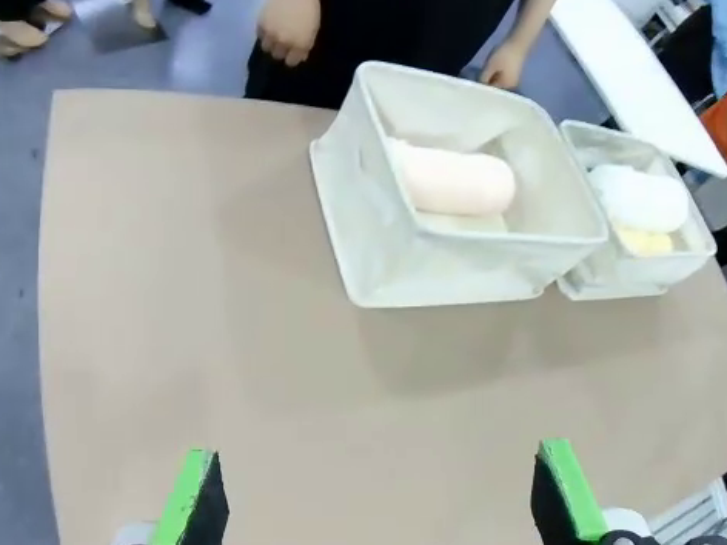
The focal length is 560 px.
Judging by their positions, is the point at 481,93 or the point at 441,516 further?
the point at 481,93

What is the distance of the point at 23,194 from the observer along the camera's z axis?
1177 millimetres

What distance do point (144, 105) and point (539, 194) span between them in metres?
0.482

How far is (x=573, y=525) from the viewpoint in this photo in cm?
10.0

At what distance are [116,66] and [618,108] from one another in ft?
4.471

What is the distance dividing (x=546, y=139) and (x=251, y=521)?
55.3 cm

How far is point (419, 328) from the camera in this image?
0.576 metres

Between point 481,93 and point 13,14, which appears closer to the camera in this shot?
point 481,93

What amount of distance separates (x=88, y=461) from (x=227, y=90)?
1.425 metres

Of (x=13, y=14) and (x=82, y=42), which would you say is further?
(x=82, y=42)

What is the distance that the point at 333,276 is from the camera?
1.841 feet

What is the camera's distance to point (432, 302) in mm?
591

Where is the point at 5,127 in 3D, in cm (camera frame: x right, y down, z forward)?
(-93.7, -39.5, 122.7)

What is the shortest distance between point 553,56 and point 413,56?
97.48 inches

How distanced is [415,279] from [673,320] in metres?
0.540

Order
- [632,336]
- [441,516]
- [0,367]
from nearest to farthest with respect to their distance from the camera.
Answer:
[441,516] → [632,336] → [0,367]

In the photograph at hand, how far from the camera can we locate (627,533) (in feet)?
0.303

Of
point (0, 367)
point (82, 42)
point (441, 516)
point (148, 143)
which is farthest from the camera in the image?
point (82, 42)

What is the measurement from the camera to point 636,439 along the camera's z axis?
643mm

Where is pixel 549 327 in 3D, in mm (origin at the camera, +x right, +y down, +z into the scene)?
(230, 66, 664)

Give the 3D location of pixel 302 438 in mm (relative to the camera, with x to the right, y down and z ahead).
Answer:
(-52, 141, 462)

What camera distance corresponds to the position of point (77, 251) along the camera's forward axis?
0.450 meters

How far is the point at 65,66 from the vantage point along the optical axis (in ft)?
4.560
